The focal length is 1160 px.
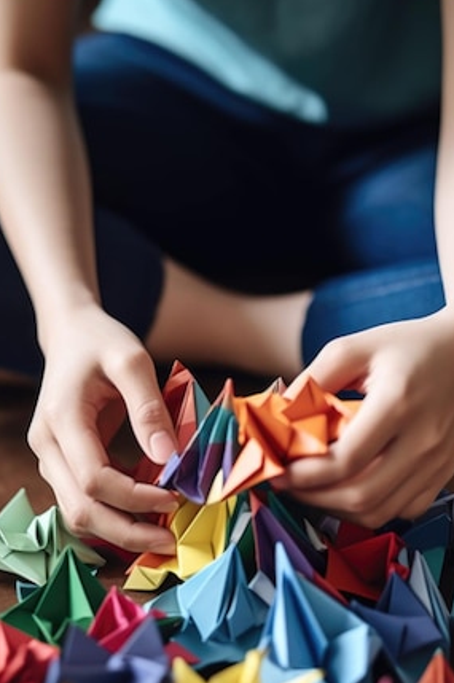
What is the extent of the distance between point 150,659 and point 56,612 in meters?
0.12

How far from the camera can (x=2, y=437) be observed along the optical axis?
1.11 metres

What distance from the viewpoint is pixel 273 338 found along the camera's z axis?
114cm

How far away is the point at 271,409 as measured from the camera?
724 mm

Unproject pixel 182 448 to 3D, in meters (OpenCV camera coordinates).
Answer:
(-0.03, 0.07, 0.78)

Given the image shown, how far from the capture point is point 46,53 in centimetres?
112

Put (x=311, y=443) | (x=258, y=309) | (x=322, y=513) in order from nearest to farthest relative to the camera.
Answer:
(x=311, y=443), (x=322, y=513), (x=258, y=309)

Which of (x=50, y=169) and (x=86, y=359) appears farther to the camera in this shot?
(x=50, y=169)

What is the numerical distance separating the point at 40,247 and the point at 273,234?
0.43m

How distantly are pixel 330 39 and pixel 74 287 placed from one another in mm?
435

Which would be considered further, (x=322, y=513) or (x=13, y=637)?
(x=322, y=513)

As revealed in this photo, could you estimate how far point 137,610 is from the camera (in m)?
0.73

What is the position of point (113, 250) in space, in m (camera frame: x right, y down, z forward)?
(-0.11, -0.09, 1.13)

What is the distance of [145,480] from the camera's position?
84 centimetres

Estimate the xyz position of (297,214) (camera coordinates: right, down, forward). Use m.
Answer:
(0.08, -0.14, 1.30)

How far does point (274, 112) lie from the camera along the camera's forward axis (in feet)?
4.10

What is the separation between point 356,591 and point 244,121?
2.13ft

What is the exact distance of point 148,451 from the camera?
0.76 m

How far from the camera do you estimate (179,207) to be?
4.23 ft

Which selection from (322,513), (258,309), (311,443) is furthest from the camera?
(258,309)

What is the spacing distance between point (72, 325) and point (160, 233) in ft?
1.59

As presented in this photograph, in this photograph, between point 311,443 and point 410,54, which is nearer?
point 311,443

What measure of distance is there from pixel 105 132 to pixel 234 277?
243 millimetres
